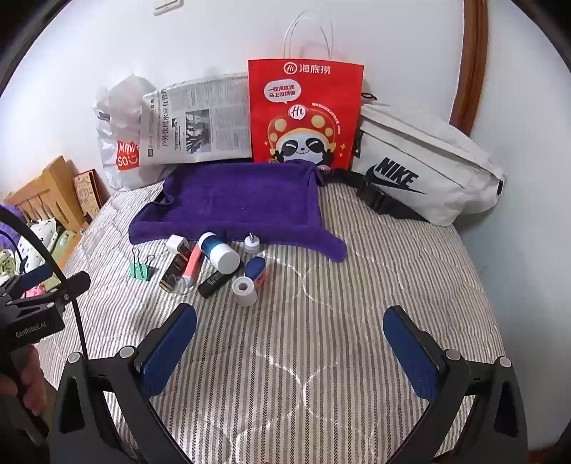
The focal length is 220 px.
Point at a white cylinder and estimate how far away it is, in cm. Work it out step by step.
Position in the image: (221, 255)
Opposite edges: (210, 261), (227, 244)
Apparent size = sqrt((227 - 210)**2 + (261 - 244)**2) = 24 px
Actual size ~ 3.3 cm
Depth = focal length * actual size / apparent size = 220 * 3.3 / 24 = 30.2 cm
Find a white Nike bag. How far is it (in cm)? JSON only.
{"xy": [415, 157], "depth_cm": 35.4}
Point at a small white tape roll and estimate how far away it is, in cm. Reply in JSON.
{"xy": [242, 286], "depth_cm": 27.7}
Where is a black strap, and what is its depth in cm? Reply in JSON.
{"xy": [373, 197], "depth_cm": 41.1}
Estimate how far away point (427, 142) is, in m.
0.32
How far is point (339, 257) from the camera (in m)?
0.33
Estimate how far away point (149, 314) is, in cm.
26.1
